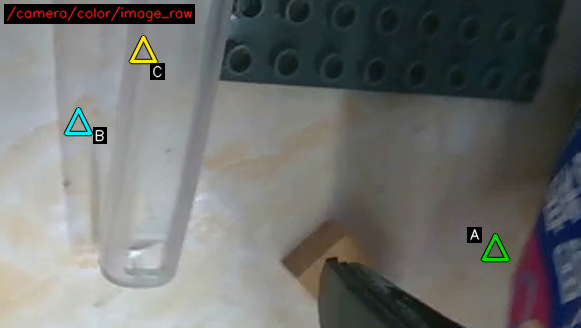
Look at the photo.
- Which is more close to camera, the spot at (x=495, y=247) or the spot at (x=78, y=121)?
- the spot at (x=78, y=121)
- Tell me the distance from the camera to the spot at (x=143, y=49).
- 21.5 cm
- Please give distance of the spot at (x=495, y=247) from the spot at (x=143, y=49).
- 17.5 cm
